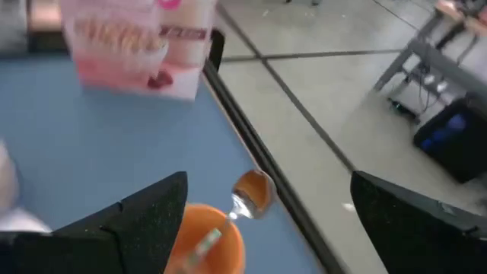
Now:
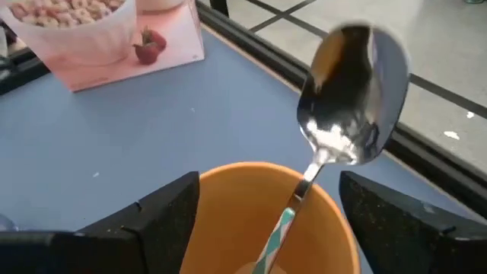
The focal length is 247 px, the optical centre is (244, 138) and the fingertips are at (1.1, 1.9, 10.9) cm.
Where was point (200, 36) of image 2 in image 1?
[197, 86]
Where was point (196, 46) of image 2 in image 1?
[192, 92]
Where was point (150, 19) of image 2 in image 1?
[170, 66]
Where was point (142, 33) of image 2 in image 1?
[160, 71]
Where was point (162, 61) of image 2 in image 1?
[163, 91]
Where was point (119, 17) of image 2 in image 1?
[149, 57]
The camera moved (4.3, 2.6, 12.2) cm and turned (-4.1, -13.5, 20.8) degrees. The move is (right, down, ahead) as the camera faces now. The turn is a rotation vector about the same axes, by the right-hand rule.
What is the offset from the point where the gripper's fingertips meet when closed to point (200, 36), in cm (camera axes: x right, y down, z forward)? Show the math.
In image 1: (197, 86)
Lens distortion: small
Corrected for the turn = (197, 86) rotated by (4.1, 13.5, -20.8) degrees = (236, 79)
Parallax in y = 79 - 36 = 43 px
Pixels from centre = 79 - 138 = -59 px
Depth = (focal length * move down - pixels from centre * move ahead) / parallax = (247 * 2.6 - (-59) * 12.2) / 43 = (642.2 - (-719.8)) / 43 = 1362 / 43 = 31.7 cm
Right of the camera ≈ -5.7 cm
Down from the camera ≈ -13.2 cm
From the fingertips = (right, down, depth) - fingertips = (-5.7, -13.2, 31.7) - (1.1, 1.9, 10.9) = (-6.8, -15.1, 20.8) cm
Would the fingertips close on that exact spot? no
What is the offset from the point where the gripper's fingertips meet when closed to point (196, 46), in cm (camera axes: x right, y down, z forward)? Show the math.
In image 1: (192, 92)
Lens distortion: small
Corrected for the turn = (192, 92) rotated by (4.1, 13.5, -20.8) degrees = (234, 86)
Parallax in y = 86 - 46 = 40 px
Pixels from centre = 86 - 138 = -52 px
Depth = (focal length * move down - pixels from centre * move ahead) / parallax = (247 * 2.6 - (-52) * 12.2) / 40 = (642.2 - (-634.4)) / 40 = 1276.6 / 40 = 31.9 cm
Right of the camera = (x - centre x) * depth / focal length = (196 - 244) * 31.9 / 247 = -6.2 cm
Down from the camera = (y - centre y) * depth / focal length = (46 - 138) * 31.9 / 247 = -11.9 cm
From the fingertips = (right, down, depth) - fingertips = (-6.2, -11.9, 31.9) - (1.1, 1.9, 10.9) = (-7.3, -13.8, 21.0) cm
Would the fingertips close on that exact spot? no
